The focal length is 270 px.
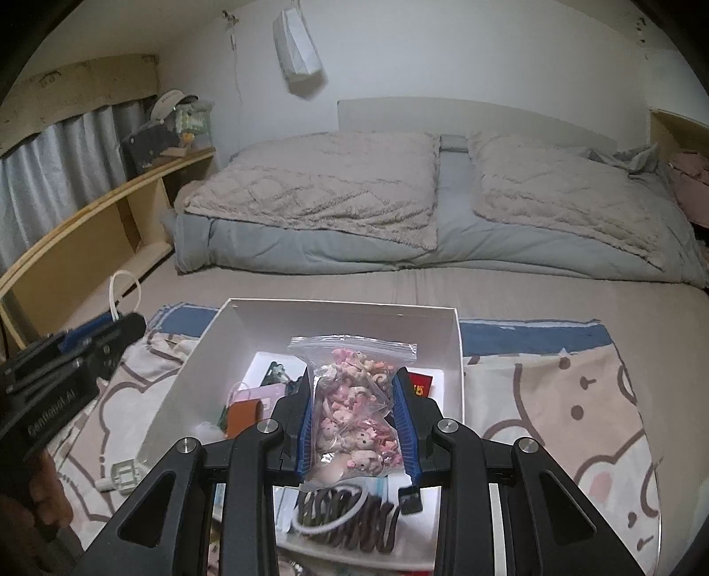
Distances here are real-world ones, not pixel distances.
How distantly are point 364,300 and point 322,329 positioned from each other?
0.21 metres

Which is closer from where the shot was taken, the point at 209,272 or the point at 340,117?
the point at 209,272

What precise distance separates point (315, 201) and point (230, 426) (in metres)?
0.54

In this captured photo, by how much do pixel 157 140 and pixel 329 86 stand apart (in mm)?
687

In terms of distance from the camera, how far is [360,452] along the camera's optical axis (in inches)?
3.88

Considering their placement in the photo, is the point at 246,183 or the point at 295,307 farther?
the point at 246,183

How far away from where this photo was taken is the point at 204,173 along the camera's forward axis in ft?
3.33

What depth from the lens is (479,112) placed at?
2.305 ft

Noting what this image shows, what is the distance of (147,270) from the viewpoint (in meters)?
0.70

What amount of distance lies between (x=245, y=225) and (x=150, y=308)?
0.34 metres

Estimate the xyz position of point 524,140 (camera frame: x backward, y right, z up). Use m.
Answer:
(-0.611, 0.513, 0.505)

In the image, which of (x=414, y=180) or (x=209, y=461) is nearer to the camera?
(x=209, y=461)

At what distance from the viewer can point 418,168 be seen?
0.65m

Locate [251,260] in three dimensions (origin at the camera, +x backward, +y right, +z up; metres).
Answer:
(-0.656, -0.271, 0.113)

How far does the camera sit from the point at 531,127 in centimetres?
67.9

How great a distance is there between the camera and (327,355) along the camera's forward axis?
12.4 cm

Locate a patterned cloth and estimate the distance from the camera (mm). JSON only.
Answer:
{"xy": [553, 398], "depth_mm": 300}

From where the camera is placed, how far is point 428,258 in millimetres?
617
